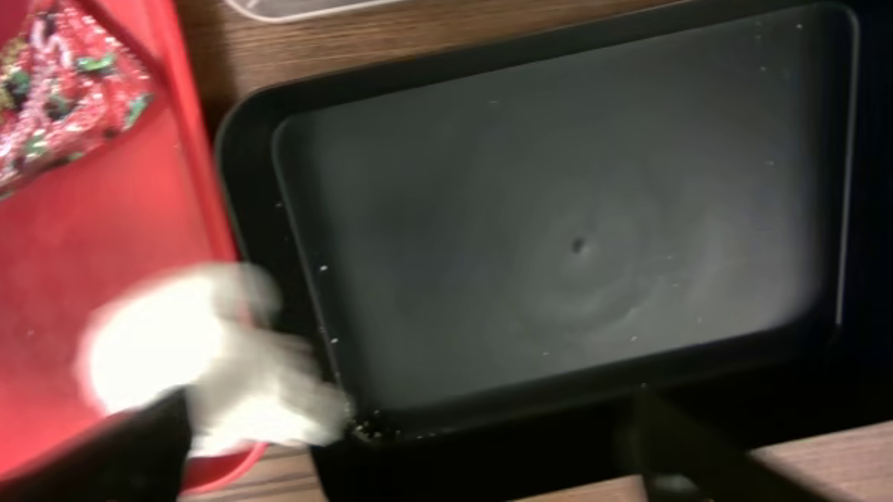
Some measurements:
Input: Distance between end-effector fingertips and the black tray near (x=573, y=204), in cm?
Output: 14.9 centimeters
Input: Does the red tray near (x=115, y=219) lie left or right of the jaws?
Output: left
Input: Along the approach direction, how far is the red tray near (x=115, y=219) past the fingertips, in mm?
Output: 116 millimeters
